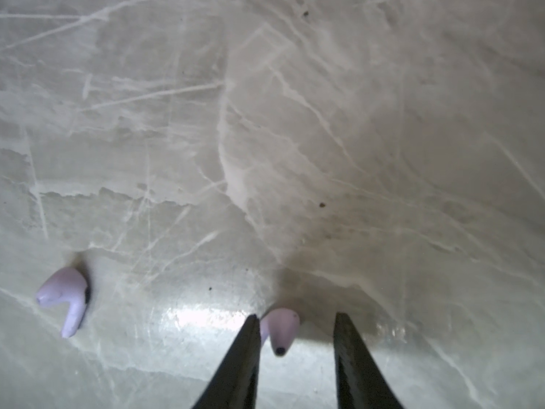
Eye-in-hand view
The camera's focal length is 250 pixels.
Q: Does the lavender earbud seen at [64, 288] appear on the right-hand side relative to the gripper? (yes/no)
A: No.
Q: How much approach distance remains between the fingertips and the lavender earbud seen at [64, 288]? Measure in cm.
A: 1.6
